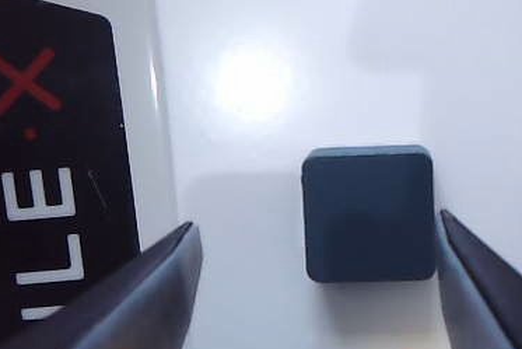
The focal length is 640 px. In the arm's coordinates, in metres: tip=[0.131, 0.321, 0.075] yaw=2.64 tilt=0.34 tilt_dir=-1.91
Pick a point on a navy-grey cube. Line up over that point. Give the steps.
Navy-grey cube: at (365, 194)
Spot straight below the gripper: (321, 216)
Error right in the image ≈ 0.010 m
Error up in the image ≈ 0.007 m
Image right, in the arm's axes = (cos(yaw), sin(yaw)) = (cos(2.64), sin(2.64)) = (-0.877, 0.481)
Image up, in the arm's axes = (-sin(yaw), cos(yaw)) = (-0.481, -0.877)
Move = error right * image right + error up * image up = 0.010 * (-0.877, 0.481) + 0.007 * (-0.481, -0.877) = (-0.012, -0.001) m
Target = tip + move = (0.131, 0.321) + (-0.012, -0.001) = (0.119, 0.320) m
Length of the move = sqrt((-0.012)^2 + (-0.001)^2) = 0.012 m
Lined up to begin with (within 0.02 m)? 0.012 < 0.02, so yes
